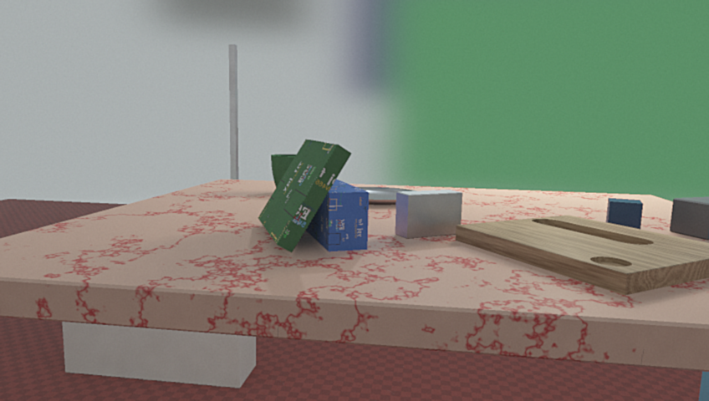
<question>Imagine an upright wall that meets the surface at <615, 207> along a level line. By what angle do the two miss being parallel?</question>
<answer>0 deg.</answer>
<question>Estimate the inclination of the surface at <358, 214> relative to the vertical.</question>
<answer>0 deg.</answer>
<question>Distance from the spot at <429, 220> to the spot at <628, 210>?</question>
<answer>9 inches.</answer>
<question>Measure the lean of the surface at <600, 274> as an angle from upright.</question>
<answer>0 deg.</answer>
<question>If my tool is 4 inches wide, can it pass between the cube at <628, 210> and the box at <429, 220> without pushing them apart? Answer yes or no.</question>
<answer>Yes.</answer>
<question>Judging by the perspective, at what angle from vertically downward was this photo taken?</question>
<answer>81 deg.</answer>
